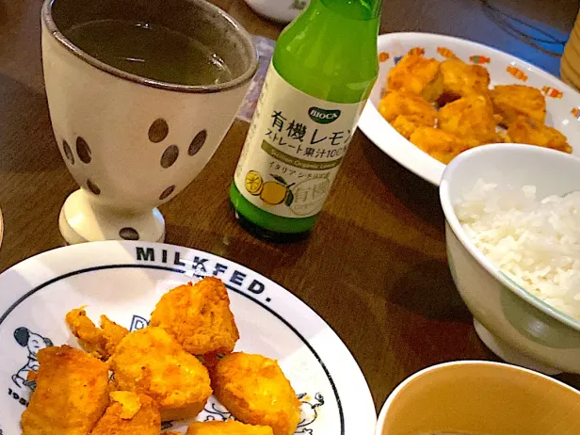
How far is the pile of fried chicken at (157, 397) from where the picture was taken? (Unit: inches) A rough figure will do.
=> I'd say 17 in.
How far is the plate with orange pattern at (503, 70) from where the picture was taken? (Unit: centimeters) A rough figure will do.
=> That's 76 cm.
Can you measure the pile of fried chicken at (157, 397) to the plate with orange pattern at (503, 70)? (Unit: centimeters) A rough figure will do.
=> Best guess: 47 cm.
